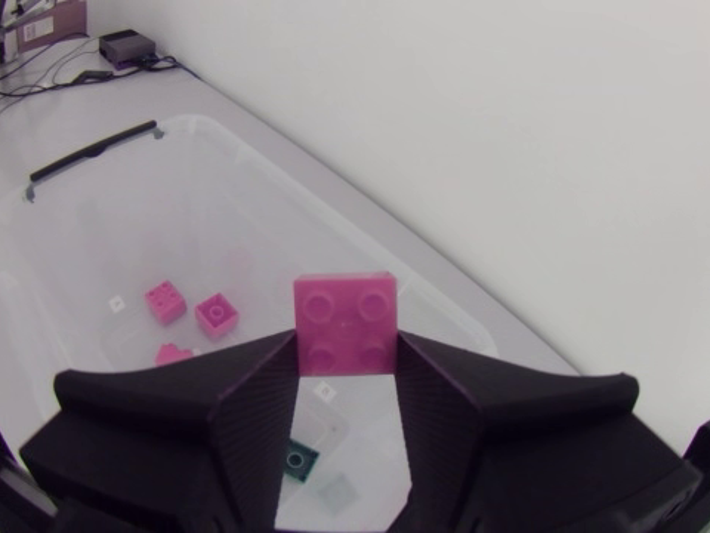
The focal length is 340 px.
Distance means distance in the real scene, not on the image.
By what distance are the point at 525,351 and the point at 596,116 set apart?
0.311 metres

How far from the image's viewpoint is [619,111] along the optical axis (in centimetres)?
24.6

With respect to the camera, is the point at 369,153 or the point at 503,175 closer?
the point at 503,175

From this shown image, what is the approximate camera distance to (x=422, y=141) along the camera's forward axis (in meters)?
0.418

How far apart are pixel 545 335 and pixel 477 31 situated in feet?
1.387

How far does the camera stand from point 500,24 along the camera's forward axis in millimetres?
276

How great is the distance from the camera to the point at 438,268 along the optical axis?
45.7cm

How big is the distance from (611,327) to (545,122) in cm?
29.2

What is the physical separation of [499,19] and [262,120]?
45.4 centimetres

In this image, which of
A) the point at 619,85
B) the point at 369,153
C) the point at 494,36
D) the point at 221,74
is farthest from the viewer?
the point at 221,74

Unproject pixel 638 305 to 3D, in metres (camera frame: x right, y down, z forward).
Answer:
(0.371, 0.057, 0.324)

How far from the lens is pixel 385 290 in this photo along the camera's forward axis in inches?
3.89

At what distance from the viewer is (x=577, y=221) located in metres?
0.339

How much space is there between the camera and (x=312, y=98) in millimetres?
486

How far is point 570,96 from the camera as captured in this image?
275 mm

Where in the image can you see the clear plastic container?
(99, 148)

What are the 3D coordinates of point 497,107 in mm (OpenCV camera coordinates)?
(167, -183, 335)

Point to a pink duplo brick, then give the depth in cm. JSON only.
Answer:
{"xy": [345, 320], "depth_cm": 9.5}

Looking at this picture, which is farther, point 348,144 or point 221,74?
point 221,74
